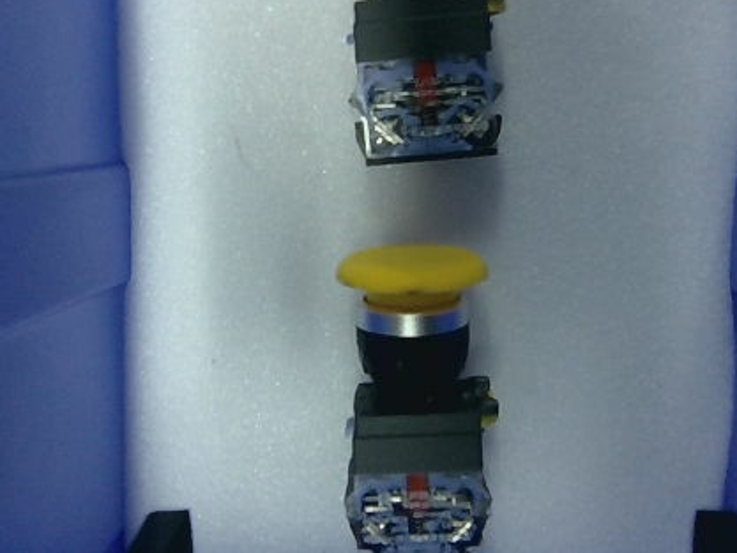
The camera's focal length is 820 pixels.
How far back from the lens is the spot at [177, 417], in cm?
23.9 centimeters.
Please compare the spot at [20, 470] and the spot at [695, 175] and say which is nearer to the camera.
The spot at [20, 470].
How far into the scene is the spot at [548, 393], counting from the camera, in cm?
23.3 centimeters.
